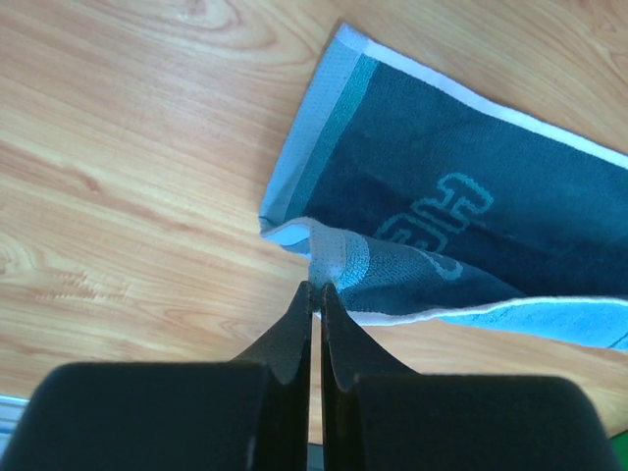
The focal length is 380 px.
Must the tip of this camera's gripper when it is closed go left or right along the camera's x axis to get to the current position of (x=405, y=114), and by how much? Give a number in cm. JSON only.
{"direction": "right", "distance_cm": 4.7}

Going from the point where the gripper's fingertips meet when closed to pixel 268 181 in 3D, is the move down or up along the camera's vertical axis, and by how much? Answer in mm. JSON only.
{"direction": "up", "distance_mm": 54}

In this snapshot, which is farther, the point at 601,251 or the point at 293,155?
the point at 601,251

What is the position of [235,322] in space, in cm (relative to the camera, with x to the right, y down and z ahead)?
(-6.7, 6.6, 30.1)

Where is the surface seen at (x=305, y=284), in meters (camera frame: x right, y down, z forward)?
(-0.006, 0.017, 0.141)

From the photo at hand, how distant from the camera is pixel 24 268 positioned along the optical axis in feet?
0.819

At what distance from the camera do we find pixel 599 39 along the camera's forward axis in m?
0.188

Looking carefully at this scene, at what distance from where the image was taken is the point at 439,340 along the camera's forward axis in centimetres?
33.8

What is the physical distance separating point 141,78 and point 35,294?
7.18 inches

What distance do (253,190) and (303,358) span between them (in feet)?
0.533

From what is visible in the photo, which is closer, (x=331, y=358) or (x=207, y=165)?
(x=331, y=358)

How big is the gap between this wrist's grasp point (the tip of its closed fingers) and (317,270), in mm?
8

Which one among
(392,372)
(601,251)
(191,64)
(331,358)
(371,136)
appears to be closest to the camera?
(392,372)

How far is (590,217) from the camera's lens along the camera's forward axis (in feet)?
0.842

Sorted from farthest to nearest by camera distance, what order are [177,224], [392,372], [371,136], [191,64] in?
[177,224]
[371,136]
[191,64]
[392,372]

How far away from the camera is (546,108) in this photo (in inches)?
8.19

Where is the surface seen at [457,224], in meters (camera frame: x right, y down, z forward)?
(0.090, -0.009, 0.252)

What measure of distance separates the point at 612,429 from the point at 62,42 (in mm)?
681

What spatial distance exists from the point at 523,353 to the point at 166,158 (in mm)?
353

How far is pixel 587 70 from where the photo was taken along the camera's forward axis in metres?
0.197

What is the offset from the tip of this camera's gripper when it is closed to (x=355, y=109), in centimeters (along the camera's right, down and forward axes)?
(1.9, -8.8, 5.1)

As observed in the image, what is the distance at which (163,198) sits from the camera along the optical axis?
225 mm

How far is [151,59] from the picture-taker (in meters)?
0.177

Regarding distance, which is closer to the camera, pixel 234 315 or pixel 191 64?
pixel 191 64

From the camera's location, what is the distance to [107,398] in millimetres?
31

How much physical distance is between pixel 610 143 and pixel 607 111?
23 millimetres

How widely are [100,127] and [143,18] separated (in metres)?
0.060
